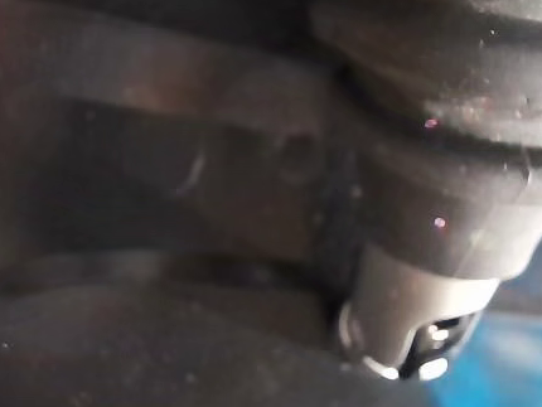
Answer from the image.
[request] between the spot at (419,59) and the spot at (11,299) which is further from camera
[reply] Comparing how far the spot at (419,59) and the spot at (11,299) are from the camera, the farther is the spot at (11,299).
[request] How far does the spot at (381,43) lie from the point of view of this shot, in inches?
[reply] The scene depth at the spot at (381,43) is 2.6 inches.
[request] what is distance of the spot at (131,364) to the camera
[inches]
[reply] Looking through the camera, the spot at (131,364) is about 4.4 inches away.
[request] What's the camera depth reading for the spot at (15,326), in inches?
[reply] From the lens, the spot at (15,326) is about 4.6 inches away.
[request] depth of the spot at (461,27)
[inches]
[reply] The spot at (461,27) has a depth from the camera of 2.4 inches.
